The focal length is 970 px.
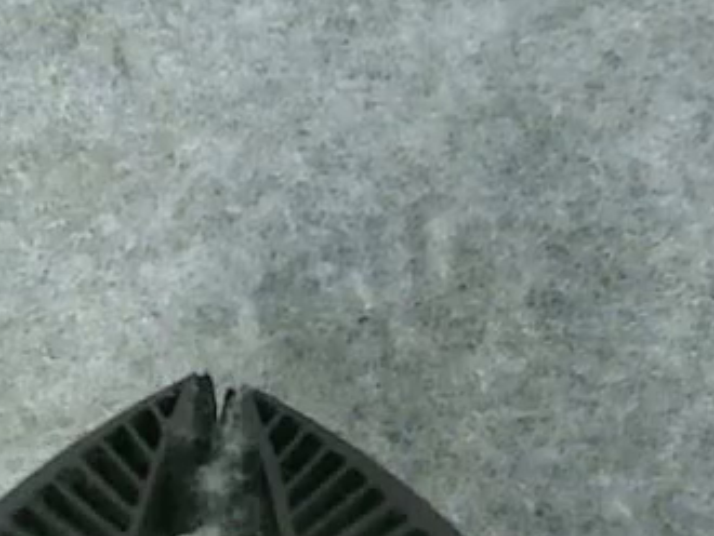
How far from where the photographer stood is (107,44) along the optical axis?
17.5cm

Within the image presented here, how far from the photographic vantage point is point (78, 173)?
0.171 m

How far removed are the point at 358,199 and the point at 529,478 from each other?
0.054 metres

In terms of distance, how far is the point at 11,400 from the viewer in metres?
0.164

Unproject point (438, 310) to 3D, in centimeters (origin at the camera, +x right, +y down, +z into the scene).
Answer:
(1.3, 0.7, 16.3)

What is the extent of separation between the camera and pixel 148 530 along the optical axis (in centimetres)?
10.7

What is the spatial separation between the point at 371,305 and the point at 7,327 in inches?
2.48

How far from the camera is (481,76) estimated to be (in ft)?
0.560

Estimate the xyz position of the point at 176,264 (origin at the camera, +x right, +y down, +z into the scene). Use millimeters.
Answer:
(-31, -1, 167)

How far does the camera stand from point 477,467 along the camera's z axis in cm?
15.8

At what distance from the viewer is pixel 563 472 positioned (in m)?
0.158

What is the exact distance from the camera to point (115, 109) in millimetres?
173

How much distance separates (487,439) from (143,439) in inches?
2.39

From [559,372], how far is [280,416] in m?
0.054

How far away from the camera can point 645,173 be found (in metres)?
0.166

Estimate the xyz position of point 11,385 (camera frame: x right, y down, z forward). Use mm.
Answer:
(-59, 20, 164)

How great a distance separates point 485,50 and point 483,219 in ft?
0.099

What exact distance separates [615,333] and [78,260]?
91 millimetres
